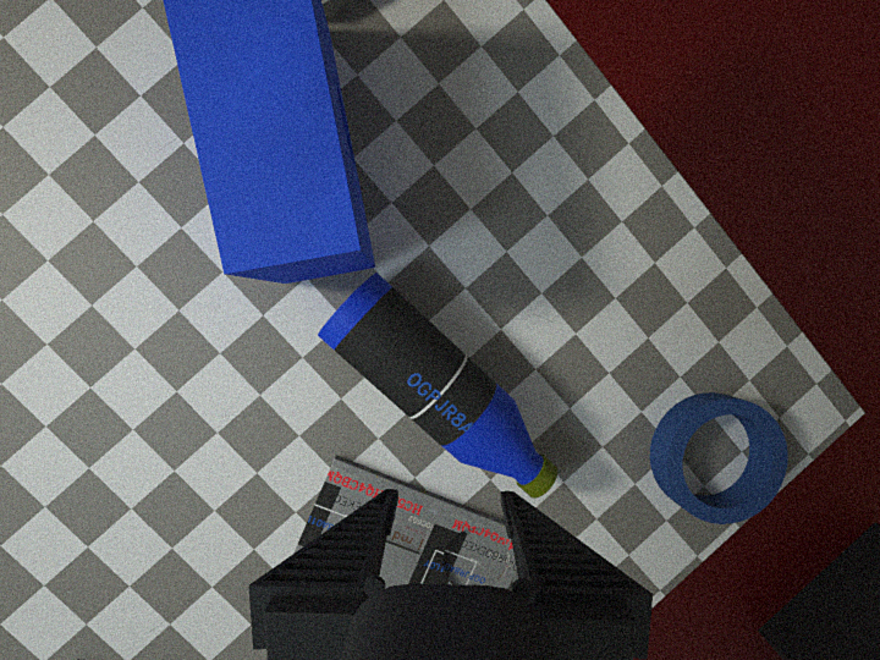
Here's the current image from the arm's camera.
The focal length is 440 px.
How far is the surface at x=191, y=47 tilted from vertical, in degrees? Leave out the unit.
90

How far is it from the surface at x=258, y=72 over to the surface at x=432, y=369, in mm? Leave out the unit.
189

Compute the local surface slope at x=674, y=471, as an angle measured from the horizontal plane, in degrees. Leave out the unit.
2

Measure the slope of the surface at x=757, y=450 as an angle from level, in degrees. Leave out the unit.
90

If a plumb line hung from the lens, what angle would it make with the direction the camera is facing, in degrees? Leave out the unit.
6

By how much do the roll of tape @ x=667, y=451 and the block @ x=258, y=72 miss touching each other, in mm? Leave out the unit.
267

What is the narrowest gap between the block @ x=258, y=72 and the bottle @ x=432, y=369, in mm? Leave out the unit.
7

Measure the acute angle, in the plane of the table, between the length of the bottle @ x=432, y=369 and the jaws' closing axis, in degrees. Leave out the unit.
43

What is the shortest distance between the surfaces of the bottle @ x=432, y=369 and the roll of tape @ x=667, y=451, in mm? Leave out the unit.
91

